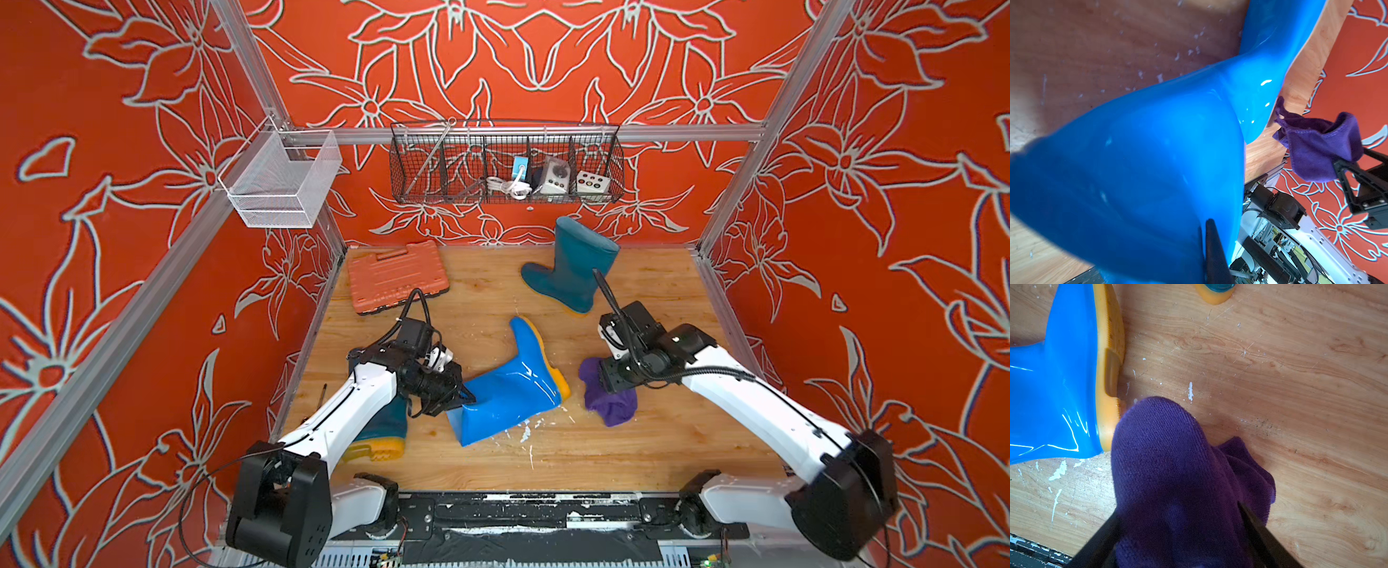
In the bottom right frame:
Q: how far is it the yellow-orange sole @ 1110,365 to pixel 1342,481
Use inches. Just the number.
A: 12.2
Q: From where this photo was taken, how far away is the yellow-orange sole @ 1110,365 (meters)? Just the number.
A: 0.146
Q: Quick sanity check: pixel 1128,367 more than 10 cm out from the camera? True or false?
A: true
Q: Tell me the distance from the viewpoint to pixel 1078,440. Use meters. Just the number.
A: 0.146
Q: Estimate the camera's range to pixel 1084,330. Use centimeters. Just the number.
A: 13.4
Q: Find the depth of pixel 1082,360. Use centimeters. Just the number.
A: 13.6
